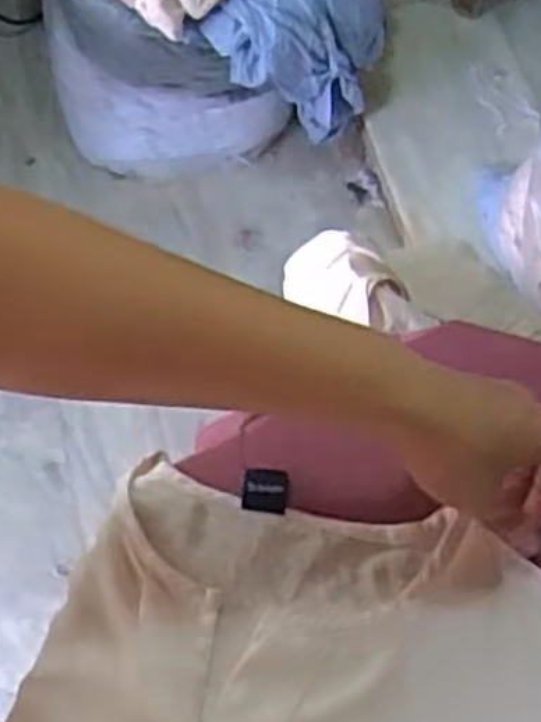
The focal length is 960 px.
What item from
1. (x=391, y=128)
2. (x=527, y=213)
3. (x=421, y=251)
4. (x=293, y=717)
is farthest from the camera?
(x=391, y=128)

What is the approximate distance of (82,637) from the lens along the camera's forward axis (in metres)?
0.506

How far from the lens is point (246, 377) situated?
39.3 centimetres

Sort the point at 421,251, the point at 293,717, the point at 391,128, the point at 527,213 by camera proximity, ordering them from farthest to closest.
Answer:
the point at 391,128 → the point at 527,213 → the point at 421,251 → the point at 293,717

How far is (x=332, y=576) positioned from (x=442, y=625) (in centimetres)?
6.2

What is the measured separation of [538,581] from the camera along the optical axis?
0.502m

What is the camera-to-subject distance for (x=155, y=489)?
21.57 inches

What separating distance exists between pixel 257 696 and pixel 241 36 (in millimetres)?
1056

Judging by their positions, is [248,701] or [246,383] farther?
[248,701]

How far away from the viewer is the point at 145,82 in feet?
4.779

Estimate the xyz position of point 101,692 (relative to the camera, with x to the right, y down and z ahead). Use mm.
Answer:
(-87, 169, 493)

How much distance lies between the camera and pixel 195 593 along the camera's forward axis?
514 millimetres

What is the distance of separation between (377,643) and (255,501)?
0.099 metres

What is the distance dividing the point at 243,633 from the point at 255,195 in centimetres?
123.9

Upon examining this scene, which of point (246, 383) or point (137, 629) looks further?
point (137, 629)

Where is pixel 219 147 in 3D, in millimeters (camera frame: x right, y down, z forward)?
(-85, -357, 1592)

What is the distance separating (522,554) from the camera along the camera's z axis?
19.71 inches

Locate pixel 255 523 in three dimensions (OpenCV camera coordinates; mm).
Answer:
(-8, 89, 531)

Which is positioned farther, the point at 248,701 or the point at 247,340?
the point at 248,701

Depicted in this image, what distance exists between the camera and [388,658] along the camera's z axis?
0.493 metres

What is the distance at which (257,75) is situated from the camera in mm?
1384

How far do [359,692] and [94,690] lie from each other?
0.443 ft

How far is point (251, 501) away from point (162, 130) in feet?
3.639
